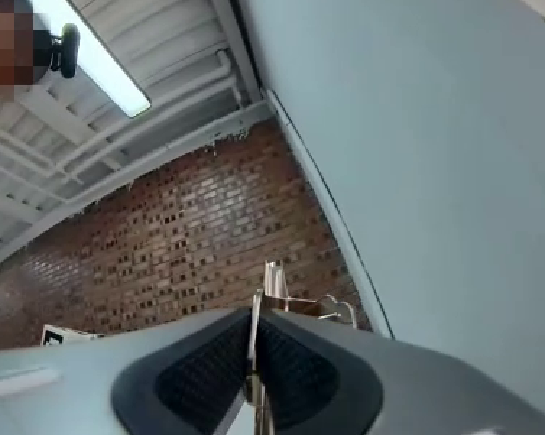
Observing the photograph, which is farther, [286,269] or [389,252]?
[286,269]

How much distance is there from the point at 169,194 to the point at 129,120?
691mm

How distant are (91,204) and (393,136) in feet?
8.542

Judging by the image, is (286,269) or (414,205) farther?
(286,269)

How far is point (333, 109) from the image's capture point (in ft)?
1.916

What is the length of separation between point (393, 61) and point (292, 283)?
1267mm

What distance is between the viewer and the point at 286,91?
102.3cm

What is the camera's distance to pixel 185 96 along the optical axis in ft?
5.033

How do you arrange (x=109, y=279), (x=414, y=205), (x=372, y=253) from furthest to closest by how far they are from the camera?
(x=109, y=279) > (x=372, y=253) > (x=414, y=205)

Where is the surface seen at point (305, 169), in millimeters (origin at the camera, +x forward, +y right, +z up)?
(1507, 236, 334)

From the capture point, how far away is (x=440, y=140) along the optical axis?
10.06 inches

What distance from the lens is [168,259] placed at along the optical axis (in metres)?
1.541

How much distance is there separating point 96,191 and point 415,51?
8.304 ft

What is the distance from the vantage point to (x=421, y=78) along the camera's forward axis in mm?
231

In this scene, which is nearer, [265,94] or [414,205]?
[414,205]

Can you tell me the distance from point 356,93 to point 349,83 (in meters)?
0.032

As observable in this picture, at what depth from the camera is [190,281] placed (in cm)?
146.7

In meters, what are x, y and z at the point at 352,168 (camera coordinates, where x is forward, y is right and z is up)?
(0.655, 0.249, 0.151)

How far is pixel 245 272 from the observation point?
1.421m

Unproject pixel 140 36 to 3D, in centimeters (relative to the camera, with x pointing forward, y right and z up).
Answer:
(111.9, -94.3, 130.2)

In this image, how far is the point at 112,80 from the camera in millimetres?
987

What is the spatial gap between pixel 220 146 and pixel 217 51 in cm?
80.7

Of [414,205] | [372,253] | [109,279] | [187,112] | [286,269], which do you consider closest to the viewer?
[414,205]
